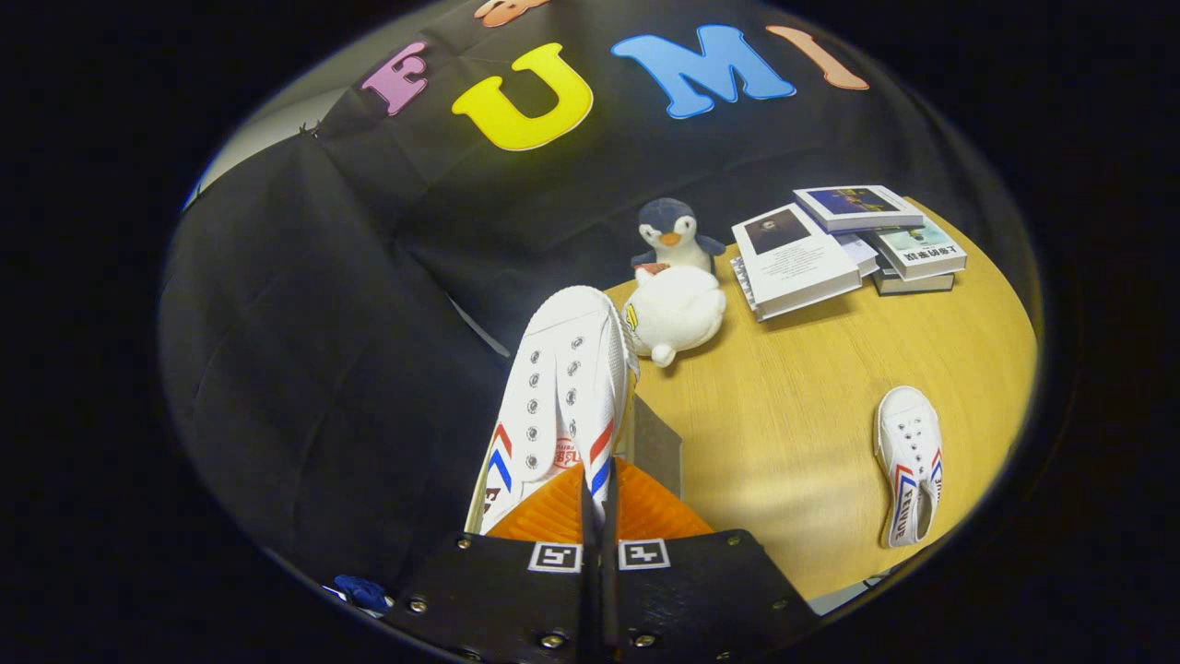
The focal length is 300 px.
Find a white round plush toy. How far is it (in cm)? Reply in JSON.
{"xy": [674, 307], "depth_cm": 44.8}
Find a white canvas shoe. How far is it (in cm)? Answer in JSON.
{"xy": [563, 422], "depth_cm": 14.6}
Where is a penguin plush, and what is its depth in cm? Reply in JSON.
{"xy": [682, 247], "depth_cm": 50.1}
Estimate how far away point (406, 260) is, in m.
0.810
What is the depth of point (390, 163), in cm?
57.6
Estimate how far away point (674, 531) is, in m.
0.078
